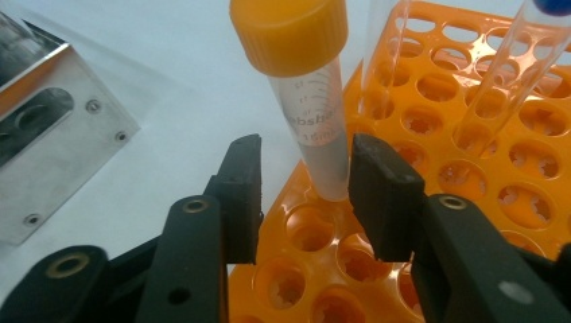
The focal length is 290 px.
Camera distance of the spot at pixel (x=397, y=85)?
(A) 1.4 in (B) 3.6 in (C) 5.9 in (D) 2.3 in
C
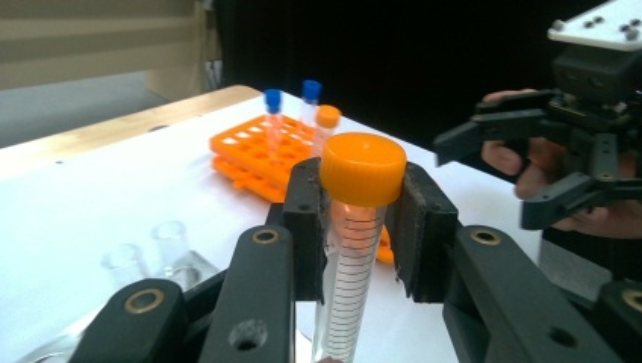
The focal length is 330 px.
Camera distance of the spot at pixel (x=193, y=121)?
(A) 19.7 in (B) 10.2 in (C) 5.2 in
A
